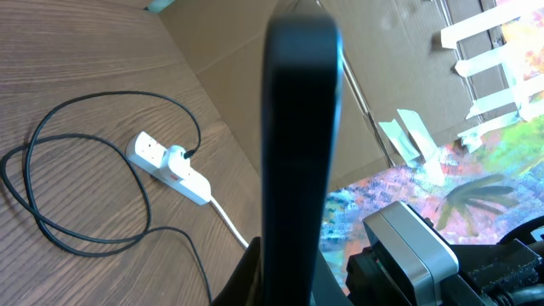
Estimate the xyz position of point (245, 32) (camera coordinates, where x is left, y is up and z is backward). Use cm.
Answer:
(8.6, 37.9, -86.4)

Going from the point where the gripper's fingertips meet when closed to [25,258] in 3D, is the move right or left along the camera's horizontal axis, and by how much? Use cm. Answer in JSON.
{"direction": "left", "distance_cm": 26.1}

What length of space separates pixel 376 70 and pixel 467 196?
0.594m

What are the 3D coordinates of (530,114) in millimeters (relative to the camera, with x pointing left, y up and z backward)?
(-839, 128, -889)

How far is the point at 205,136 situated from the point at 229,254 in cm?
33.0

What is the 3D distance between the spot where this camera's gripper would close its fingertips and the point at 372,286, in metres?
0.113

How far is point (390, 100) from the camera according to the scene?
0.906 meters

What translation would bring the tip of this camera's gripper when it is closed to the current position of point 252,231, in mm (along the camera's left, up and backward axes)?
(58, -187, -688)

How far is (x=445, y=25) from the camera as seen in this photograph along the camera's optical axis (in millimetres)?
819

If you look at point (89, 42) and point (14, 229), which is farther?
point (89, 42)

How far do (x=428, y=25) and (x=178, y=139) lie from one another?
79.4 centimetres

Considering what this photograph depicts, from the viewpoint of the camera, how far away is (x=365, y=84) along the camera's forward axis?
894 mm

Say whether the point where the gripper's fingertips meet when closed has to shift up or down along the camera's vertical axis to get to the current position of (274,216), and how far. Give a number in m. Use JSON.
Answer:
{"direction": "up", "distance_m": 0.022}

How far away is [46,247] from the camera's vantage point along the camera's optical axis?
0.310 metres

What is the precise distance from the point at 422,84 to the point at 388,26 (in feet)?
0.702

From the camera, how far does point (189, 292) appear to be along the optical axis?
47.1cm

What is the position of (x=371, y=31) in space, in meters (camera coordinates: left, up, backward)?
(-0.301, 0.372, -0.839)

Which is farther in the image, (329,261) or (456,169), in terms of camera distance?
(329,261)

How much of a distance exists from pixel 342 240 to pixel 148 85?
91.2 cm

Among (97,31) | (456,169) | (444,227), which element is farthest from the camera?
(444,227)

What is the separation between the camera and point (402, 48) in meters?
0.849

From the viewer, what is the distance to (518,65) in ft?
2.758

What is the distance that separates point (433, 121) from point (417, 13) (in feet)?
1.127

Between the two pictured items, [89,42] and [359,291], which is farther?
[89,42]

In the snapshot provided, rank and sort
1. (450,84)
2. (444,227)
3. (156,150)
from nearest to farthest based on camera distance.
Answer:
(156,150) → (450,84) → (444,227)

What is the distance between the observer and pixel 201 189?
596mm

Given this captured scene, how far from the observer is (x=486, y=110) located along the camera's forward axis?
0.894 m
